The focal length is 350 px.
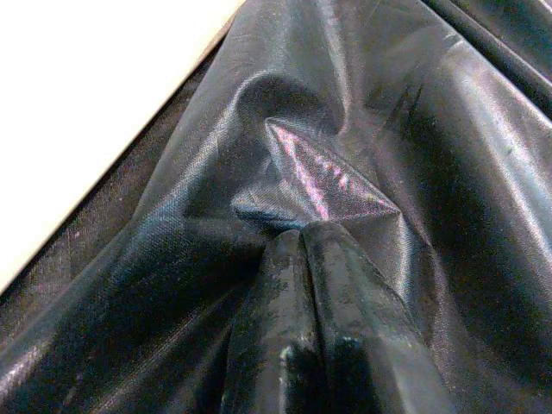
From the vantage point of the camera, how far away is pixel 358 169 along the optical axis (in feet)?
0.365

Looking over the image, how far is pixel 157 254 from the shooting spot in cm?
7.4

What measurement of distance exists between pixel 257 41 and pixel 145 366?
0.303ft

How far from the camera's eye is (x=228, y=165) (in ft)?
0.298

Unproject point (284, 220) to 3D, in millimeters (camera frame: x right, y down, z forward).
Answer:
(2, 5, 97)

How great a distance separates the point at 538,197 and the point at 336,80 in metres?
0.069

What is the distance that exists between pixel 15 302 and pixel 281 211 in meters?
0.069

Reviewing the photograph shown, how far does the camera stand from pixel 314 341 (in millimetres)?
55

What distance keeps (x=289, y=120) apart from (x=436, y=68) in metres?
0.052

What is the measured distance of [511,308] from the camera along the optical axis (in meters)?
0.097

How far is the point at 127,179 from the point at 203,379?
5.4 cm

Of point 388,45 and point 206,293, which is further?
point 388,45

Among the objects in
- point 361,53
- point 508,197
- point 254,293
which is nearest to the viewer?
point 254,293

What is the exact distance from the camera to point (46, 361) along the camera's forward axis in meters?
0.062

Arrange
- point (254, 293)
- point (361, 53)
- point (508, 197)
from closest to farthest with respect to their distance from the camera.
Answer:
point (254, 293) < point (508, 197) < point (361, 53)

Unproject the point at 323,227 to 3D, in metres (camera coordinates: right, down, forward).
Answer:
(0.011, 0.006, 0.082)

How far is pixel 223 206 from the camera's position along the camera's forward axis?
0.089 m

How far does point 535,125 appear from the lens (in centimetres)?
9.9

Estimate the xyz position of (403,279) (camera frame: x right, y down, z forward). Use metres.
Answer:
(0.034, 0.021, 0.094)

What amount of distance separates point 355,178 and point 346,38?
0.056 m

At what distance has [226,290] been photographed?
0.086 m
